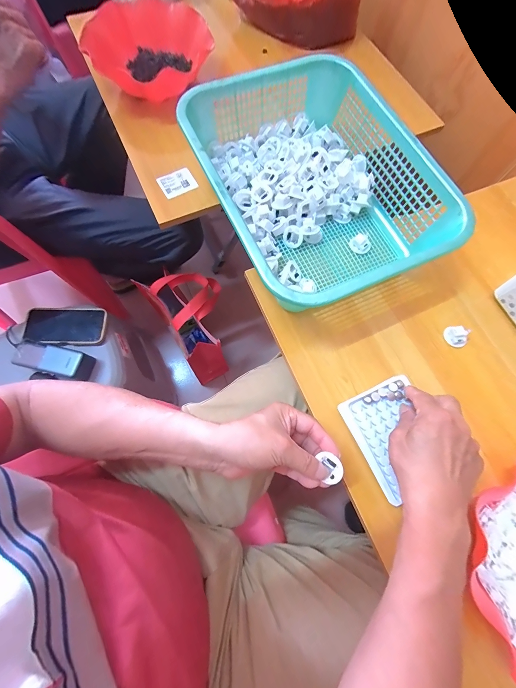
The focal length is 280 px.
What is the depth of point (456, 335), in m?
0.397
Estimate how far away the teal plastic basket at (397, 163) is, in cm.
42.3
